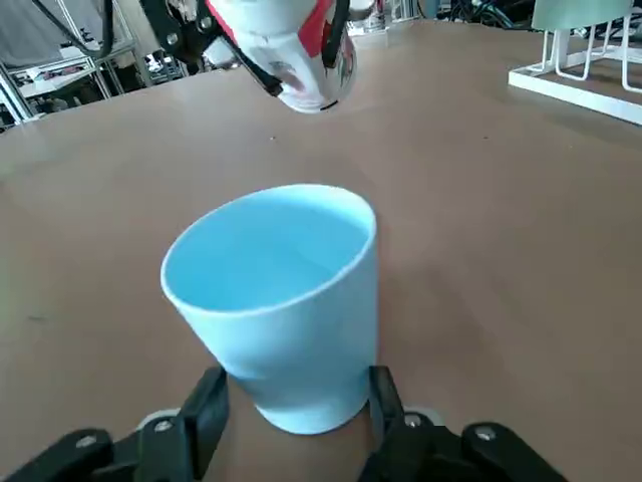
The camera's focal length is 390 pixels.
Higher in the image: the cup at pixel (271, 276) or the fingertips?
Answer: the cup at pixel (271, 276)
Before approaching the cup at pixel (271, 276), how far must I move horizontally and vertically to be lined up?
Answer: left 15 millimetres; up 36 millimetres
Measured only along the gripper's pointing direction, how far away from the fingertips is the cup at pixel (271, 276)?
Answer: 26 millimetres
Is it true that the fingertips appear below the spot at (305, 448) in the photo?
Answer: no
